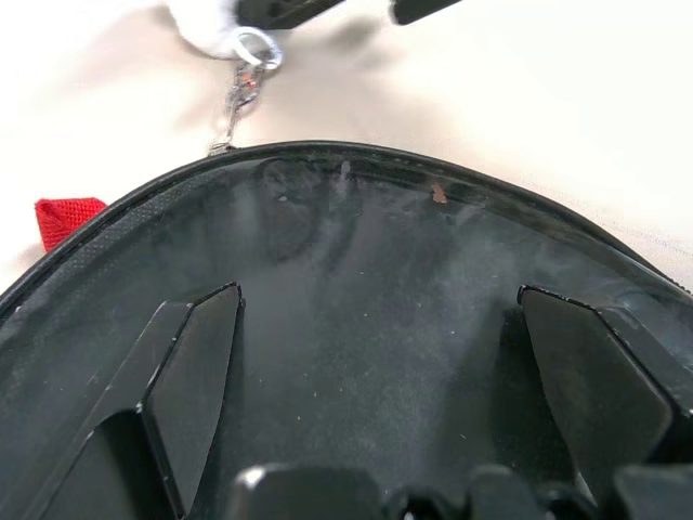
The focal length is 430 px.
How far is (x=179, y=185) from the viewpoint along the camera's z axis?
4.54 inches

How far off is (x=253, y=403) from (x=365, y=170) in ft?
0.24

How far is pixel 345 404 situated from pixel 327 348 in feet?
0.04

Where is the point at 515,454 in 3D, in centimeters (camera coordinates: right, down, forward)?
(3.6, 4.1, 9.0)

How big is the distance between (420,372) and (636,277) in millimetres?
62

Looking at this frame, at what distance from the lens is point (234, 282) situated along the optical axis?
0.349 feet

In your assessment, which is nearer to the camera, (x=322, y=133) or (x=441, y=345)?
(x=441, y=345)

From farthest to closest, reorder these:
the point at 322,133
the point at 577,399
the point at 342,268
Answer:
the point at 322,133
the point at 342,268
the point at 577,399

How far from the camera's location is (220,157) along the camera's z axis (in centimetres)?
12.1

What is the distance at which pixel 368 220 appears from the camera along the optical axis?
0.12 metres

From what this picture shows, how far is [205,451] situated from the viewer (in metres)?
0.08

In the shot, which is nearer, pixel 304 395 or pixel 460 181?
pixel 304 395

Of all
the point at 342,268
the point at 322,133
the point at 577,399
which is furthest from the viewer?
the point at 322,133

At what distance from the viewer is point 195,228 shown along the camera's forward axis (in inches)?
4.47

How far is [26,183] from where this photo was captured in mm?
134

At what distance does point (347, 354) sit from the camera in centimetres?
9.9

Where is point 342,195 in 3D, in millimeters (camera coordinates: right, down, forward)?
(-1, -19, 124)

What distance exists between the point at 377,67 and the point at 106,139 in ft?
0.35

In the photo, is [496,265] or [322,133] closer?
[496,265]

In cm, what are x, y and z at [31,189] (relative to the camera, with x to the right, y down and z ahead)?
(-9.9, -2.3, 13.3)

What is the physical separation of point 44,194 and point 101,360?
7.0 centimetres

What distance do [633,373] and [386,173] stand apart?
82 millimetres

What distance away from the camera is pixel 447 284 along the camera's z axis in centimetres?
11.1
